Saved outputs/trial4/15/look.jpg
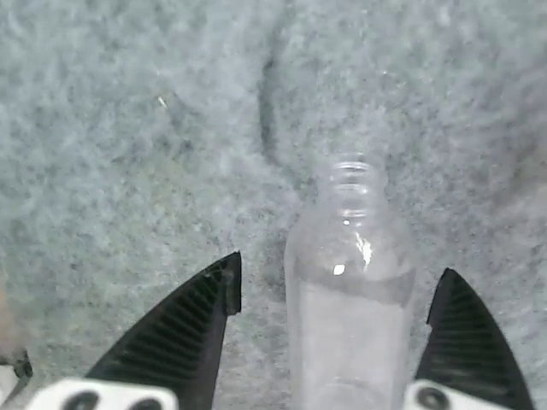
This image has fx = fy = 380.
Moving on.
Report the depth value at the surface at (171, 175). roughly 13.7 cm
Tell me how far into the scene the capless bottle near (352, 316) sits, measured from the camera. roughly 15.0 cm
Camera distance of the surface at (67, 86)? roughly 12.4 cm
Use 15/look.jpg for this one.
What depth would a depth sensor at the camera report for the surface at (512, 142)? roughly 12.9 cm
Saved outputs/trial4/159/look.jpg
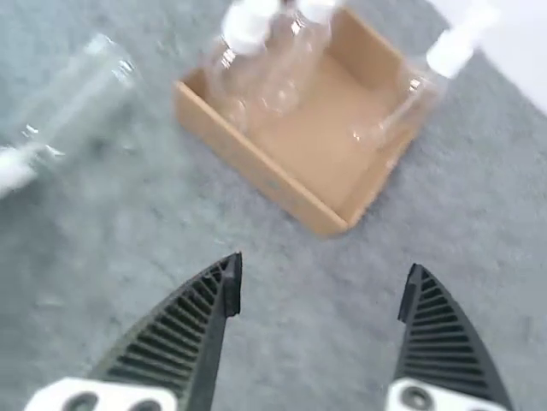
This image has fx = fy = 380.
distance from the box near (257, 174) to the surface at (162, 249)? roughly 9.0 cm
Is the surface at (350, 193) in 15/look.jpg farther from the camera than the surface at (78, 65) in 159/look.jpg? no
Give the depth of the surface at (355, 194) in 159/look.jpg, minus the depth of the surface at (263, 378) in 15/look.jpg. 13.9 cm
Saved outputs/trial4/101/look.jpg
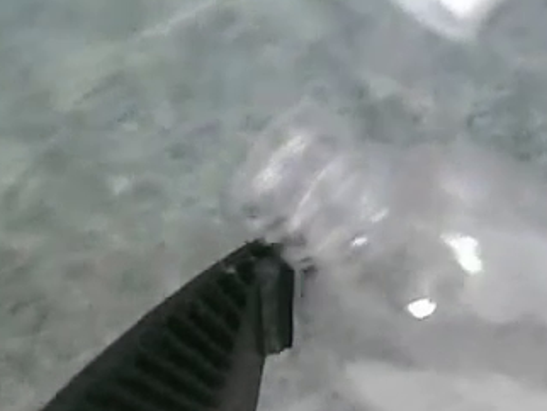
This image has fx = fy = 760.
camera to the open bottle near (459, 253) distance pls roughly 13.0 cm
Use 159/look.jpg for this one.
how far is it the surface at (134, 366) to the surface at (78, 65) roughly 29.5 cm
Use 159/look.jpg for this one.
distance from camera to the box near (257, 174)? roughly 29.6 cm
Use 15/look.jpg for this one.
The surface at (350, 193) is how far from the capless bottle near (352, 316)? roughly 4.9 cm
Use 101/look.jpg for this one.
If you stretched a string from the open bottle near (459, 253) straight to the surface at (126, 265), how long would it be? roughly 5.9 cm
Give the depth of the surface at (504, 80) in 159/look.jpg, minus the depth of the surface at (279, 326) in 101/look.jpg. 29.2 cm
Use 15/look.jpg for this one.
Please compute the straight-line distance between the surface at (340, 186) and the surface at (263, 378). roughly 10.1 cm
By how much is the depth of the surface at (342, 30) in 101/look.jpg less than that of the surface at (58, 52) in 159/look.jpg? 18.5 cm
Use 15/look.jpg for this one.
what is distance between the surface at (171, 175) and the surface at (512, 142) roughly 11.7 cm
